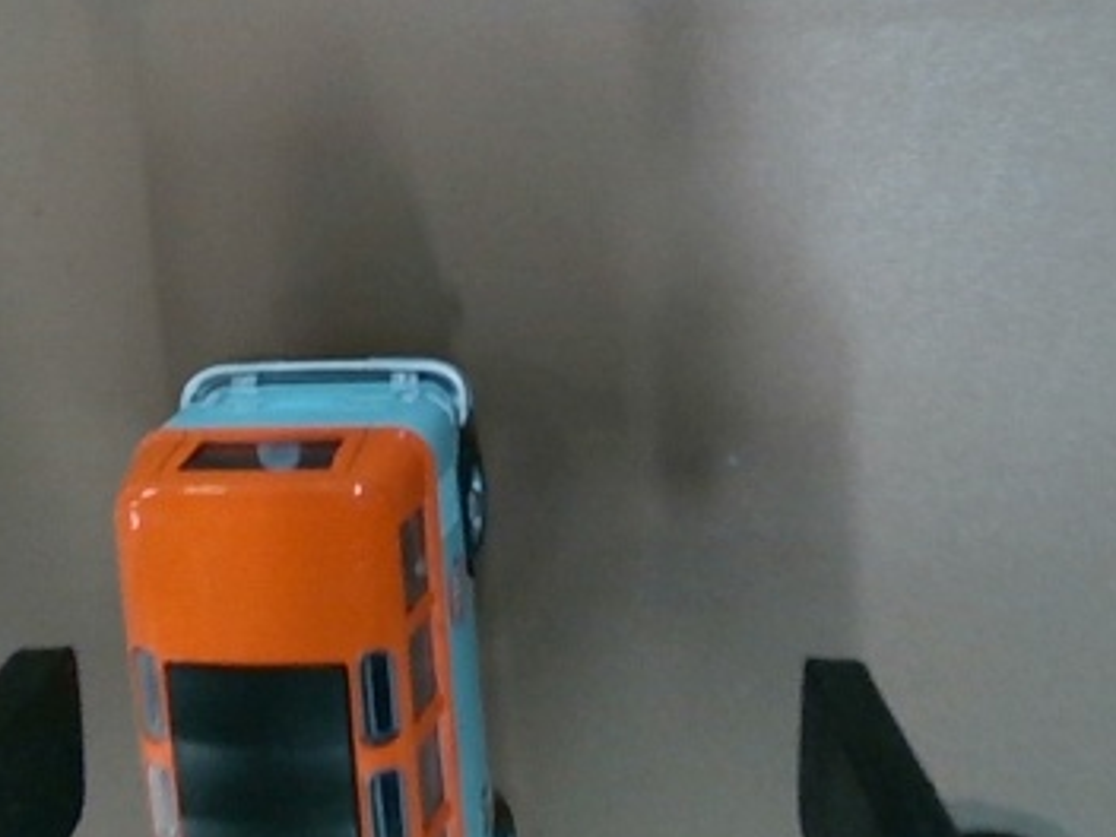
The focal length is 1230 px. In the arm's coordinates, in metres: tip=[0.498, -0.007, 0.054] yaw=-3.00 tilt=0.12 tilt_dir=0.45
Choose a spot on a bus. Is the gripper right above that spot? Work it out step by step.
Bus: at (305, 714)
Where the gripper would land: (474, 626)
Error right in the image ≈ -0.020 m
Error up in the image ≈ -0.002 m
Image right, in the arm's axes = (cos(yaw), sin(yaw)) = (cos(-3.00), sin(-3.00)) = (-0.990, -0.141)
Image up, in the arm's axes = (-sin(yaw), cos(yaw)) = (0.141, -0.990)
Move = error right × image right + error up × image up = -0.020 × (-0.990, -0.141) + (-0.002) × (0.141, -0.990) = (0.020, 0.005) m
Target = tip + move = (0.498, -0.007) + (0.020, 0.005) = (0.518, -0.002) m
Distance to move = √(0.020² + 0.005²) = 0.021 m
Lined up (within 0.02 m)? 0.021 ≥ 0.02, so no
